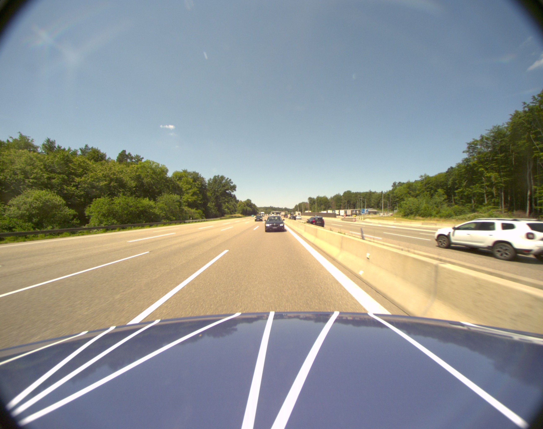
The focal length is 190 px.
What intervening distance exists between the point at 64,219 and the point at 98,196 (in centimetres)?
1888

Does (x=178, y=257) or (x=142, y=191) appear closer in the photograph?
(x=178, y=257)

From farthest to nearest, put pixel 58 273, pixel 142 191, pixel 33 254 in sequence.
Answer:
pixel 142 191 > pixel 33 254 > pixel 58 273

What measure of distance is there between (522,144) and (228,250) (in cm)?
7395

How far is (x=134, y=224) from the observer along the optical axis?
1059 inches

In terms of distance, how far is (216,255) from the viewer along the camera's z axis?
26.8ft

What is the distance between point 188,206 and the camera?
6769cm

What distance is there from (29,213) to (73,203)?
17710 millimetres

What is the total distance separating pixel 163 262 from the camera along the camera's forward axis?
280 inches

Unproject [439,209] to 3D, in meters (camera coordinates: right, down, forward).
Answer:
(48.06, -1.91, 55.00)

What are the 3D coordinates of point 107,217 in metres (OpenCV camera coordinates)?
(-24.96, 0.09, 28.89)

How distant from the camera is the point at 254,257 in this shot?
759 cm

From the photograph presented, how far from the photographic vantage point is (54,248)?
1146cm

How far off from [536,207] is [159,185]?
364ft

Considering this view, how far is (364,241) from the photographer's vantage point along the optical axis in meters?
12.8

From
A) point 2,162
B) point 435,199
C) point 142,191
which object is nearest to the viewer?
point 2,162

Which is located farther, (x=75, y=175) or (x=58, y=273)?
(x=75, y=175)

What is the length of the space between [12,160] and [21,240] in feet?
65.7

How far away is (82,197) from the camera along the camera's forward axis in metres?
33.1

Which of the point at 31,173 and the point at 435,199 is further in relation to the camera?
the point at 435,199

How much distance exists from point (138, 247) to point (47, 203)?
20171 millimetres

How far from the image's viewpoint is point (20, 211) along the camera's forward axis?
19582 millimetres

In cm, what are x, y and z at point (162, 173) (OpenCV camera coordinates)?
(-3668, -1429, 6342)
